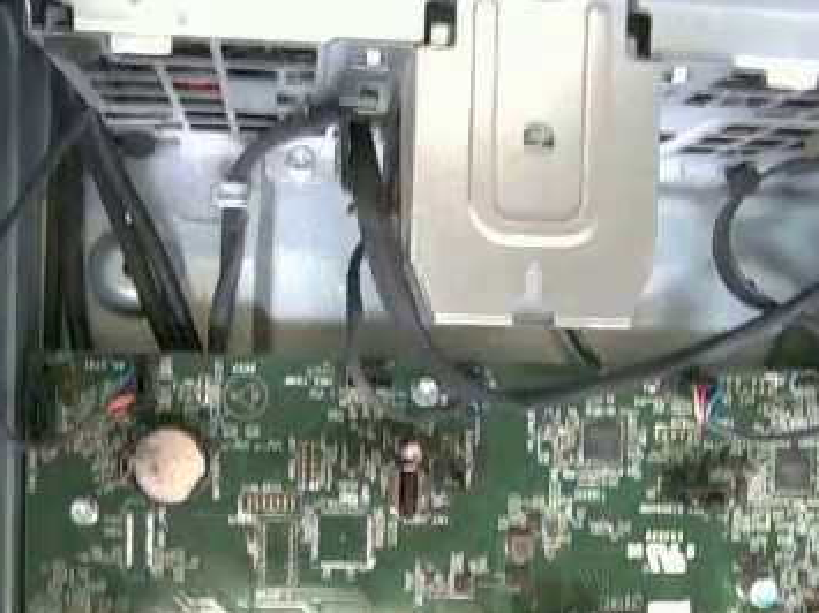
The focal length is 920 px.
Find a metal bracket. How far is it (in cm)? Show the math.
Location: (534, 114)
Endpoints: (407, 97), (656, 97)
Span in the image = 656 − 407 = 249 px
Real span ≈ 4.9 cm
Depth = focal length × real span ÷ span in the image = 920 × 4.9 ÷ 249 = 18.1 cm
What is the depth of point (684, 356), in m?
0.256
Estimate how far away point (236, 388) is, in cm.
25.8
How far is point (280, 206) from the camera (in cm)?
27.2
